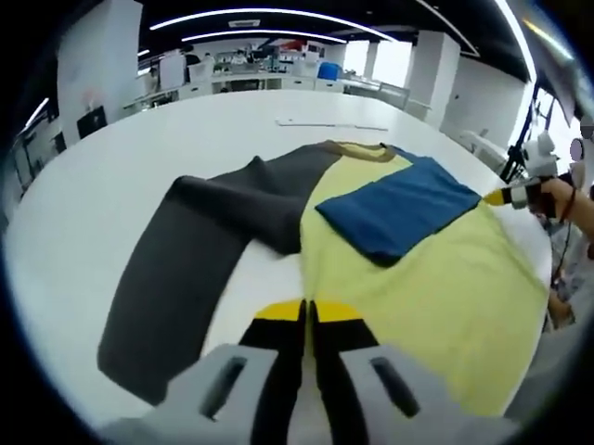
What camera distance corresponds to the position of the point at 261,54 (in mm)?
4019

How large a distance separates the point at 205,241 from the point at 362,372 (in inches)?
6.03

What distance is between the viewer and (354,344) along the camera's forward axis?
70mm

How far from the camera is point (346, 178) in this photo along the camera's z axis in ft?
0.795

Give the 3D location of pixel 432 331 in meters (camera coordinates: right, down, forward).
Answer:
(0.100, 0.088, 0.113)

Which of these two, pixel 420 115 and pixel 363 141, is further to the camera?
pixel 420 115

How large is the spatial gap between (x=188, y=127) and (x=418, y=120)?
0.915 m

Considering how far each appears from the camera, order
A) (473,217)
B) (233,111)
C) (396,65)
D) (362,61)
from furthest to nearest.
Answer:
(362,61) → (396,65) → (233,111) → (473,217)

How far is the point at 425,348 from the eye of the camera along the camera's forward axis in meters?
0.103

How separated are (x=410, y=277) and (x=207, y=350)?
6.58 inches

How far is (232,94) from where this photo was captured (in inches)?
27.06

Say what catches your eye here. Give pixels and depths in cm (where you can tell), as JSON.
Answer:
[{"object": "brownish collar", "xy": [357, 148], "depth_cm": 31.3}, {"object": "thin pale strip", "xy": [332, 124], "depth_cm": 41.8}, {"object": "white table", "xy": [111, 176]}]

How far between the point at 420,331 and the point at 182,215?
0.785ft

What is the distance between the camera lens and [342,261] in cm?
15.5

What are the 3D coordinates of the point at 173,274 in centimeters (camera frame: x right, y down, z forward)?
(-10.7, 4.4, 12.7)

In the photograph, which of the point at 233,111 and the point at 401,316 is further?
the point at 233,111

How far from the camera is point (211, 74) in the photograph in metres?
1.505

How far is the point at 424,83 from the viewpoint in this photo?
9.471 ft
